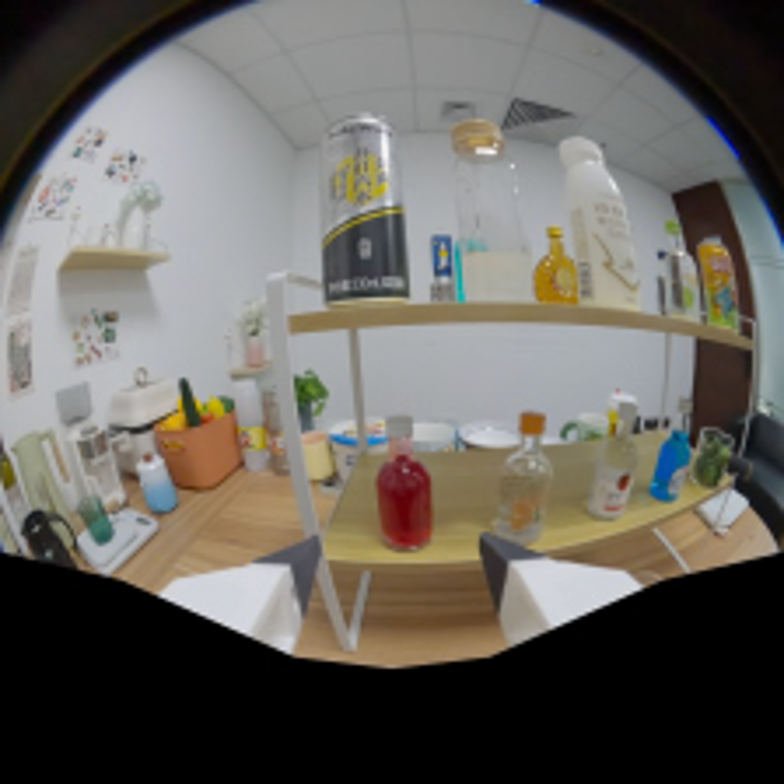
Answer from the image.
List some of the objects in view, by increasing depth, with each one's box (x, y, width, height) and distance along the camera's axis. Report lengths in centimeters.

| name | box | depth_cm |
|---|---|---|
| white bottle | [560, 136, 80, 176] | 14.8 |
| black and silver can | [322, 112, 88, 196] | 16.0 |
| clear bottle with orange cap | [452, 119, 80, 182] | 16.1 |
| clear bottle with orange cap | [494, 413, 59, 133] | 18.5 |
| white bottle | [588, 399, 49, 123] | 18.6 |
| red liquid bottle | [374, 416, 60, 134] | 19.1 |
| small yellow bottle | [536, 228, 42, 76] | 25.8 |
| orange basket | [154, 413, 88, 77] | 55.4 |
| white bottle | [234, 378, 36, 94] | 63.3 |
| green potted plant | [294, 368, 35, 62] | 138.6 |

